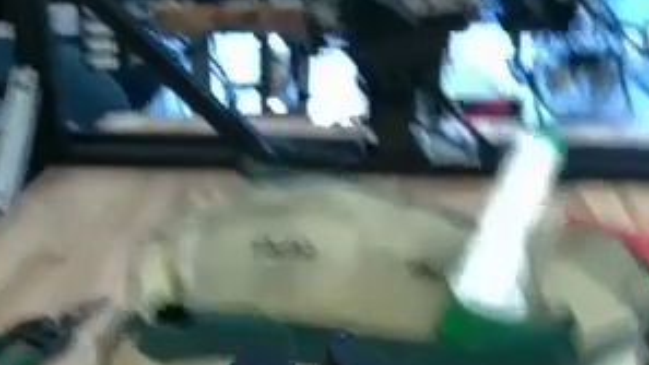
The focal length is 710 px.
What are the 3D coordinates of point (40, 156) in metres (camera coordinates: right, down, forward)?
(-0.302, -0.028, 0.732)

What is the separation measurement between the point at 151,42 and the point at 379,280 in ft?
1.585

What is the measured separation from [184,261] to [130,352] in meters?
0.049

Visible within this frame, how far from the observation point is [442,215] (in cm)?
30.8

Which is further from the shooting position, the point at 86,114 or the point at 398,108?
the point at 86,114

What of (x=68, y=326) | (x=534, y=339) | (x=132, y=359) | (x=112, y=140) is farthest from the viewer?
(x=112, y=140)

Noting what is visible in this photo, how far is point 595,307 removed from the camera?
0.827ft

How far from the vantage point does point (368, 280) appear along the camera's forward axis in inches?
11.50

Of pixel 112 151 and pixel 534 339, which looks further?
pixel 112 151

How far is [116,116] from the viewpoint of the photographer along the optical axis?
84.4cm

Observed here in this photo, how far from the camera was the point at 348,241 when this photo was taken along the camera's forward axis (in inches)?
12.16

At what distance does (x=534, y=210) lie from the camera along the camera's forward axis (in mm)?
263

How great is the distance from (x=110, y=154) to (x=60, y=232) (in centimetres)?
16.0

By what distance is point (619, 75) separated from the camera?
347.0cm

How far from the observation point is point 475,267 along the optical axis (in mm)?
244

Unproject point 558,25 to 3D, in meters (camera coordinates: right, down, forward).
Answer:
(0.152, -0.102, 0.495)

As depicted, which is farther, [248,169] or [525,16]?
[248,169]

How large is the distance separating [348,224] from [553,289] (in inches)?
3.59

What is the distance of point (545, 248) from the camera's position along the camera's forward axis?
0.905 feet

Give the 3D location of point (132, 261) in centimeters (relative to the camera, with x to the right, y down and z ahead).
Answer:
(-15.4, 6.3, 55.3)

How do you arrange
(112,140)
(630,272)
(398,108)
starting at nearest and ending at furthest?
1. (630,272)
2. (398,108)
3. (112,140)

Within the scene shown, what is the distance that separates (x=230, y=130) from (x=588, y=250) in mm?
483

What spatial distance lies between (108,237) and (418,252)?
370mm
